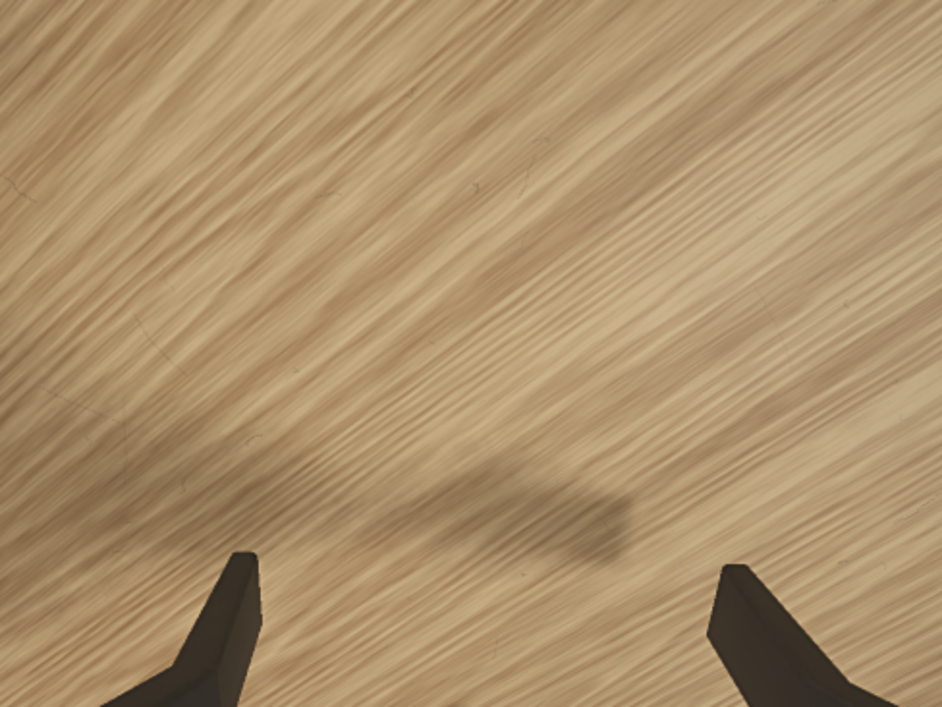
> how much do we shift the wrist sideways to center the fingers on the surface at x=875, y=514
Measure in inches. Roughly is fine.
Right 3 in.
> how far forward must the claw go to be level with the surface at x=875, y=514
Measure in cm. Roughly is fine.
2 cm.
